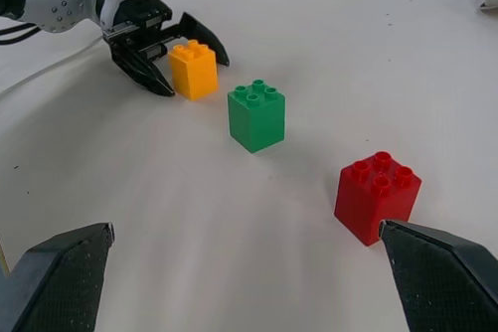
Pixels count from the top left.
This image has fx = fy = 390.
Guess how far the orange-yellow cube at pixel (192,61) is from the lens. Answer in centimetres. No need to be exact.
Approximately 34 cm.
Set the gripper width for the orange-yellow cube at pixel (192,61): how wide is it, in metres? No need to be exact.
Approximately 0.04 m.
